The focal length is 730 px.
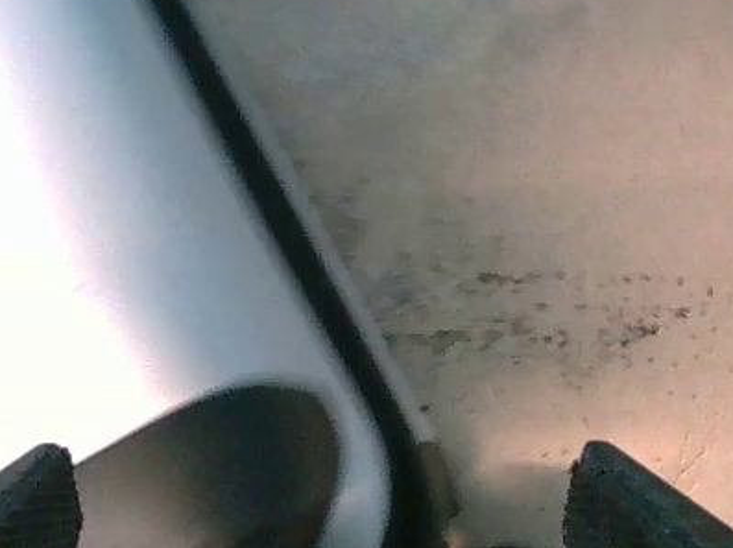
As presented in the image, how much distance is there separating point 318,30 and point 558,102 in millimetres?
140

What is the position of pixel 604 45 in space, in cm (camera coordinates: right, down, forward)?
(11.4, -11.0, 35.1)

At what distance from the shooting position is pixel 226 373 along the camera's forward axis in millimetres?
163

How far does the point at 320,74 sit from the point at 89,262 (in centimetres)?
25.4

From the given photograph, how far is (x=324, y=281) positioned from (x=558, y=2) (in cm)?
20.0

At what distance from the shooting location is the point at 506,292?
1.107 feet

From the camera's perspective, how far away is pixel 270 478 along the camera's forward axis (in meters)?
0.160

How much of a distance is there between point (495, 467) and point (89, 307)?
0.697 feet

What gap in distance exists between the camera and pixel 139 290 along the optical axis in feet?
0.543

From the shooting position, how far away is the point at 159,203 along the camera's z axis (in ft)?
0.595

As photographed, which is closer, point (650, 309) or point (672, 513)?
point (672, 513)

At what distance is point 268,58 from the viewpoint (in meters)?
0.406

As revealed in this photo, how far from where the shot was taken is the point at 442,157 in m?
0.361

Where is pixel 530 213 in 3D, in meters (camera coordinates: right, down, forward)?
(0.076, -0.029, 0.342)

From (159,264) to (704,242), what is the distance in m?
0.243

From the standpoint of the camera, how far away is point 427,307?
346mm

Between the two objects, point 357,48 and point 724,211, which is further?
point 357,48

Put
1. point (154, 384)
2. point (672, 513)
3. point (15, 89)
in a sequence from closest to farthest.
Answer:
1. point (672, 513)
2. point (154, 384)
3. point (15, 89)

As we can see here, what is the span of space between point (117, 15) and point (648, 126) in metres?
0.238

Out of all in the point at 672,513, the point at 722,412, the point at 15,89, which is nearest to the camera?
the point at 672,513

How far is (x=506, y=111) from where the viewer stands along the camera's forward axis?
1.173 feet

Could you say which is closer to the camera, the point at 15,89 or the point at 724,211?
the point at 15,89

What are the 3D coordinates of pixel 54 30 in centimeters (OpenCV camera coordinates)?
(-8.9, -7.0, 19.7)
